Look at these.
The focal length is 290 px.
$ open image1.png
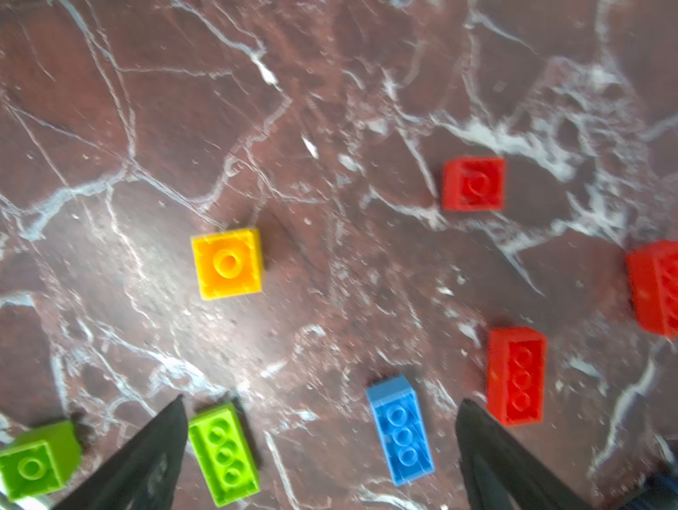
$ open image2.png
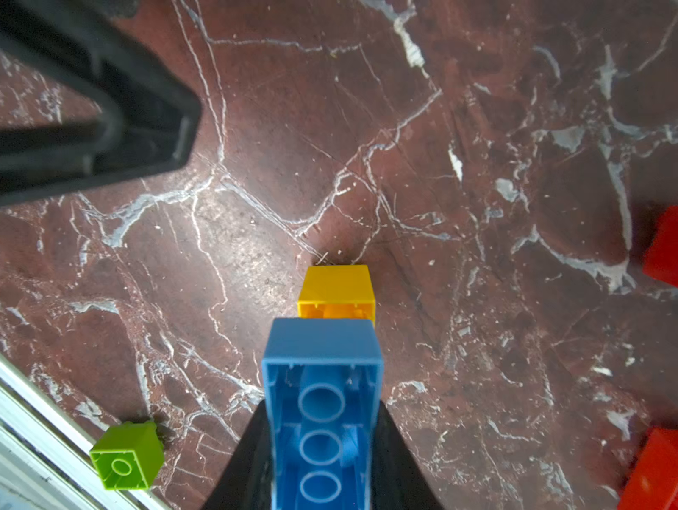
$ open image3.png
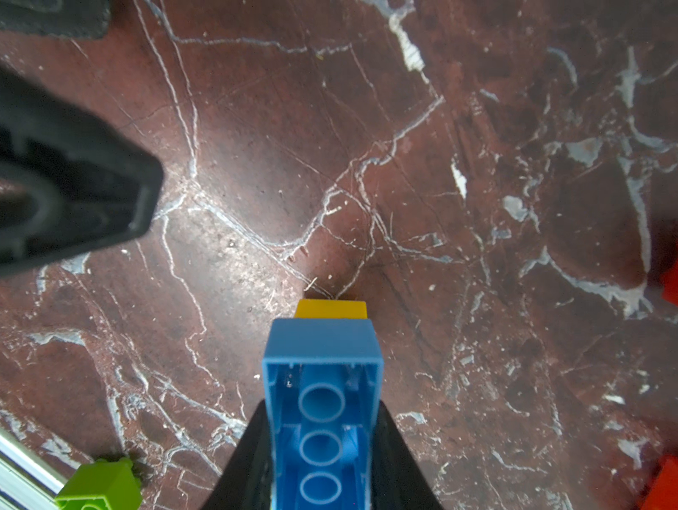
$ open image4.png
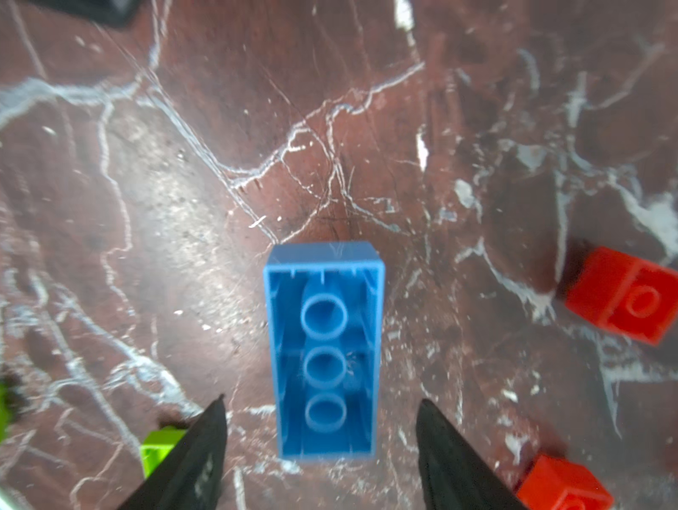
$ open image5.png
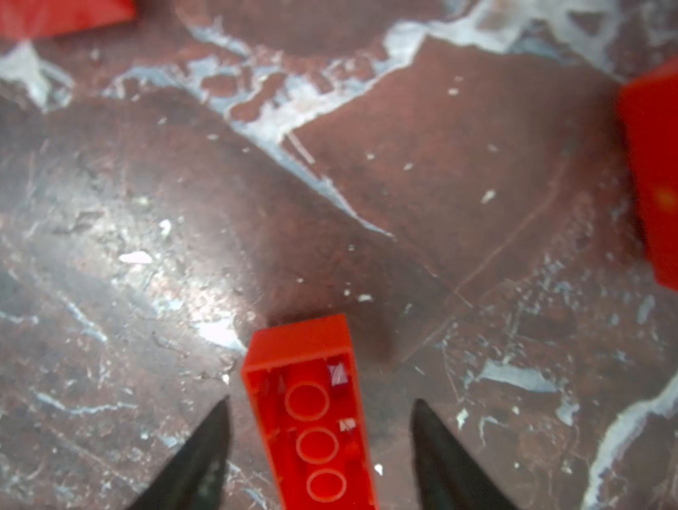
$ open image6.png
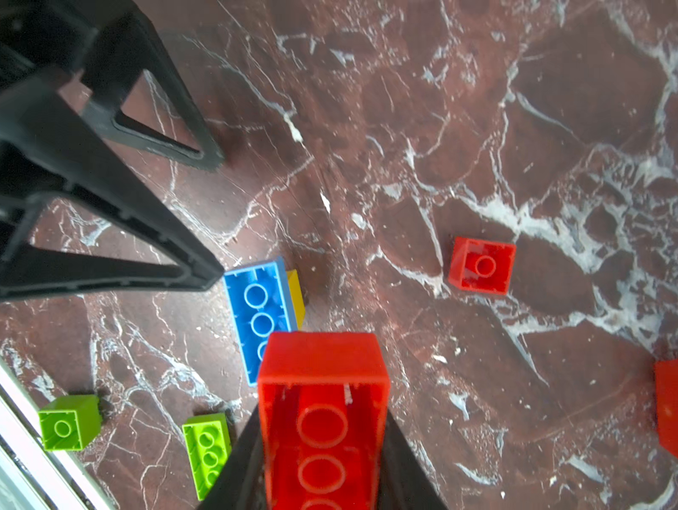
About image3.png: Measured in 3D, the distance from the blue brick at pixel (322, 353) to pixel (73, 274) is 15 centimeters.
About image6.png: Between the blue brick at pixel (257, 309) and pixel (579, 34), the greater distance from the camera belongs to pixel (579, 34).
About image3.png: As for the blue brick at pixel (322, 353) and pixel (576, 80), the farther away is pixel (576, 80).
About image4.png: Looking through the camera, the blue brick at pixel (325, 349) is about 8 centimeters away.
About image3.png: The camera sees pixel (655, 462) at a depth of 18 centimeters.
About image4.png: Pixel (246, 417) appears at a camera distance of 16 centimeters.
